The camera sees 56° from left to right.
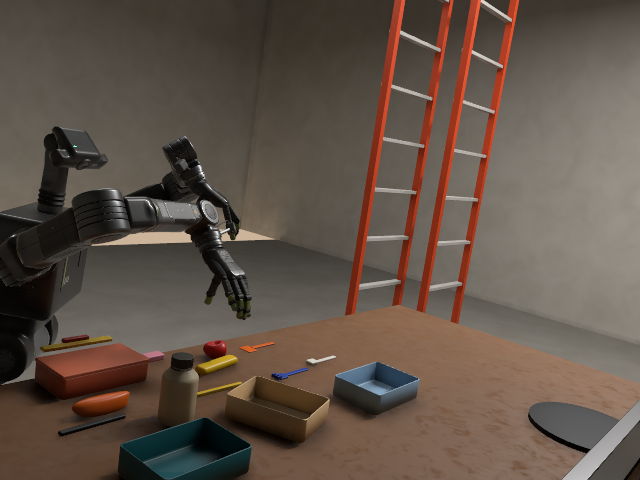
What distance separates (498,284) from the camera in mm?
6989

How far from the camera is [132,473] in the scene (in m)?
0.94

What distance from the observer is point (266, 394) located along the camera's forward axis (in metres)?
1.32

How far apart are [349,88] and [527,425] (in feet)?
24.05

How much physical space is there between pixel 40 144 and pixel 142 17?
6.855 ft

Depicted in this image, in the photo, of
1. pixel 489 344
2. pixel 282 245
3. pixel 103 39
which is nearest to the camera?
pixel 489 344

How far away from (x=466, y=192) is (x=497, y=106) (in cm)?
296.0

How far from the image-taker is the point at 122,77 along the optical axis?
761.1 centimetres

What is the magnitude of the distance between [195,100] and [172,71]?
54.3 cm

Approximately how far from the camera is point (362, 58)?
8.13 m

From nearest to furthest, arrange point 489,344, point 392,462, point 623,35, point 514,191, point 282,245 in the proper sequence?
point 392,462, point 489,344, point 623,35, point 514,191, point 282,245

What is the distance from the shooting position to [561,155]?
6501mm

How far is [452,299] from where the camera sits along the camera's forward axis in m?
6.88

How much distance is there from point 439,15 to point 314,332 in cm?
648.2

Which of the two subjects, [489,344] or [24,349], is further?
[489,344]

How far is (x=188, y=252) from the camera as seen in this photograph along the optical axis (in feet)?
23.98

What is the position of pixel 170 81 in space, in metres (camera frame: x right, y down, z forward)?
(-2.029, -2.151, 8.158)

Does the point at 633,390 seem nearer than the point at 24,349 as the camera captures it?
No

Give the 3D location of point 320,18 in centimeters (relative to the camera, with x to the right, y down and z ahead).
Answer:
(0.7, -316.1, 857.6)

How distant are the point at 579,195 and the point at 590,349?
169.9 centimetres

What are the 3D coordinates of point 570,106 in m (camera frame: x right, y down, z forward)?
(2.680, -1.428, 6.429)

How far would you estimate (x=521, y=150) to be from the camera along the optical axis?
6.78m

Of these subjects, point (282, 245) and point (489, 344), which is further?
point (282, 245)
